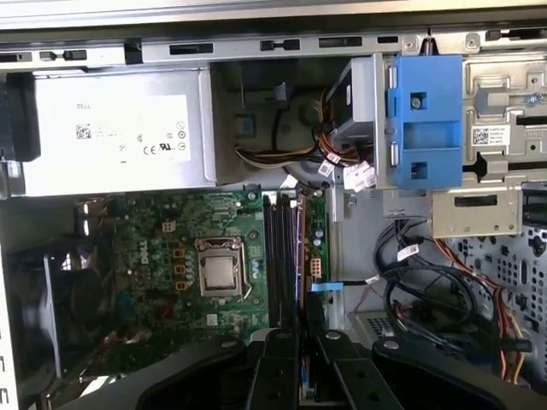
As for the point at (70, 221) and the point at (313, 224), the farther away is the point at (313, 224).
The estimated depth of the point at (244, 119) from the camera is 368 millimetres.
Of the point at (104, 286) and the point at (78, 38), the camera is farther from the point at (104, 286).
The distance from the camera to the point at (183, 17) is 199 millimetres.
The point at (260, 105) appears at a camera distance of 368 millimetres.
